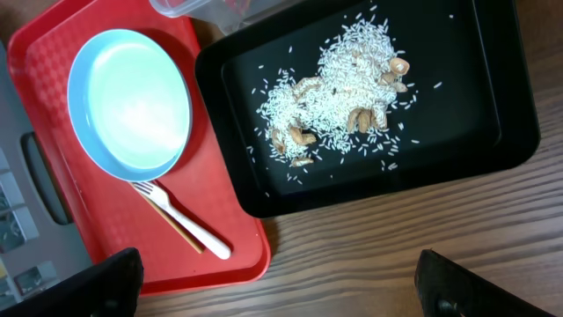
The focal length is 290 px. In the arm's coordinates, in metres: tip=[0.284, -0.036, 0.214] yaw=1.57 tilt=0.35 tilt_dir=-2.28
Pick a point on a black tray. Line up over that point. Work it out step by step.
Black tray: pixel (471, 119)
Spot straight below the gripper: (335, 150)
Error right in the image ~ 0.124 m
Error up in the image ~ 0.036 m
Image right, in the arm's axes = (cos(yaw), sin(yaw)) = (cos(1.57), sin(1.57)) = (0.001, 1.000)
Image up, in the arm's axes = (-sin(yaw), cos(yaw)) = (-1.000, 0.001)
Move = error right * image right + error up * image up = 0.124 * (0.001, 1.000) + 0.036 * (-1.000, 0.001) = (-0.036, 0.124) m
New position = tip + move = (0.284, -0.036) + (-0.036, 0.124) = (0.248, 0.088) m
Length of the move = sqrt((-0.036)**2 + 0.124**2) = 0.129 m
Lined up before the move (within 0.02 m)? 0.129 >= 0.02, so no
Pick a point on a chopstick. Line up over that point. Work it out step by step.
Chopstick: pixel (180, 232)
Spot straight below the gripper: (335, 150)
Error right in the image ~ -0.197 m
Error up in the image ~ -0.123 m
Image right, in the arm's axes = (cos(yaw), sin(yaw)) = (cos(1.57), sin(1.57)) = (0.001, 1.000)
Image up, in the arm's axes = (-sin(yaw), cos(yaw)) = (-1.000, 0.001)
Move = error right * image right + error up * image up = -0.197 * (0.001, 1.000) + (-0.123) * (-1.000, 0.001) = (0.123, -0.197) m
New position = tip + move = (0.284, -0.036) + (0.123, -0.197) = (0.407, -0.233) m
Length of the move = sqrt(0.123**2 + (-0.197)**2) = 0.232 m
Lined up before the move (within 0.02 m)? 0.232 >= 0.02, so no
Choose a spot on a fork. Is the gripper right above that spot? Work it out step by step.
Fork: pixel (145, 187)
Spot straight below the gripper: (335, 150)
Error right in the image ~ -0.249 m
Error up in the image ~ -0.067 m
Image right, in the arm's axes = (cos(yaw), sin(yaw)) = (cos(1.57), sin(1.57)) = (0.001, 1.000)
Image up, in the arm's axes = (-sin(yaw), cos(yaw)) = (-1.000, 0.001)
Move = error right * image right + error up * image up = -0.249 * (0.001, 1.000) + (-0.067) * (-1.000, 0.001) = (0.067, -0.249) m
New position = tip + move = (0.284, -0.036) + (0.067, -0.249) = (0.351, -0.285) m
Length of the move = sqrt(0.067**2 + (-0.249)**2) = 0.258 m
Lined up (within 0.02 m)? 0.258 >= 0.02, so no
